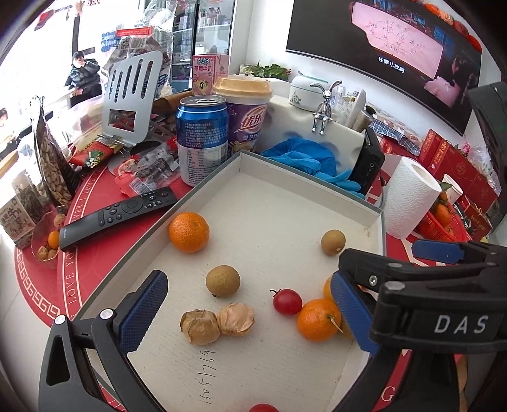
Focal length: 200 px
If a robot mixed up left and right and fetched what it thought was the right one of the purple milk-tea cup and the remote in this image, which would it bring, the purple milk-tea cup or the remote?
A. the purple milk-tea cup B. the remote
B.

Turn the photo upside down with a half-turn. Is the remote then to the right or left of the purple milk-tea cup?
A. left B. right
B.

